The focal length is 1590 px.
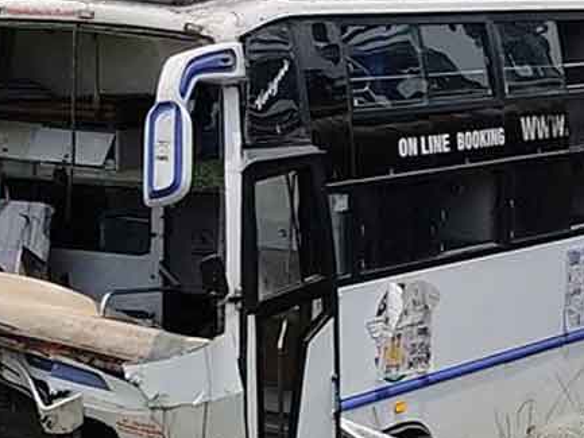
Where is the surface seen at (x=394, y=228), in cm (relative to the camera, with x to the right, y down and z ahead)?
(44, 4, 683)

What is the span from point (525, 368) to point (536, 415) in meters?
0.33

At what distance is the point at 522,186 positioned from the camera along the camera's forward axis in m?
7.62

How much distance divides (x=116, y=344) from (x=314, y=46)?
150cm

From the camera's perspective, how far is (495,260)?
24.4 feet

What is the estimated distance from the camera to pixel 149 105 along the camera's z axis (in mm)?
6920

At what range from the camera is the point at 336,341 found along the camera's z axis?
640cm

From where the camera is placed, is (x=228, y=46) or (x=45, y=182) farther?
(x=45, y=182)

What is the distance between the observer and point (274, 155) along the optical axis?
19.8 ft

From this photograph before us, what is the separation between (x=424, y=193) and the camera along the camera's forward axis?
703 centimetres

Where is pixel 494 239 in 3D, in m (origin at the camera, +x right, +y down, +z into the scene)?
(0.94, 0.09, 7.47)

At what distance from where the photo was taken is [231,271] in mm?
5823

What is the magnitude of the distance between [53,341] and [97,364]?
21 centimetres

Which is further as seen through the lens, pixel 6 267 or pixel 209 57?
pixel 6 267

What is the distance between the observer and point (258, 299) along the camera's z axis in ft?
19.5

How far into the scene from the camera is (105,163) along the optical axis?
693cm

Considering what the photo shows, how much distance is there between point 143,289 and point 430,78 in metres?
1.56

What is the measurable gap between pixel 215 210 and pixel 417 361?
3.68 feet

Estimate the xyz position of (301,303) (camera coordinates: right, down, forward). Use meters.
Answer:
(0.04, 0.33, 6.21)

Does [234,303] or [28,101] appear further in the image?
[28,101]

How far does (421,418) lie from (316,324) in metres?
1.03
